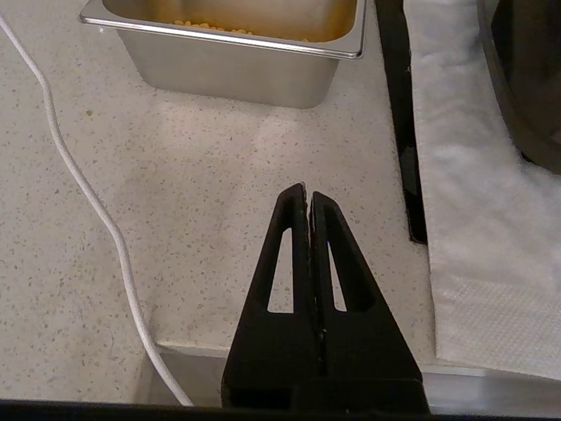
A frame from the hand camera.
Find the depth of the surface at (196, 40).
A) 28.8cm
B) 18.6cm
A
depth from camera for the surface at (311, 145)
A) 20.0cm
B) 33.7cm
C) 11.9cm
B
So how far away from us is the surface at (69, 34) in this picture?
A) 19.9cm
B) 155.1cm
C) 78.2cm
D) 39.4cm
D
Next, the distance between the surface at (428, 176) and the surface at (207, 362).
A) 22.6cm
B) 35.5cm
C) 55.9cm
A
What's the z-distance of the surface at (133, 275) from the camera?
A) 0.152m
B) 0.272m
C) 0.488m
B
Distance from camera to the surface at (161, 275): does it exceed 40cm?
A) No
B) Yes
A
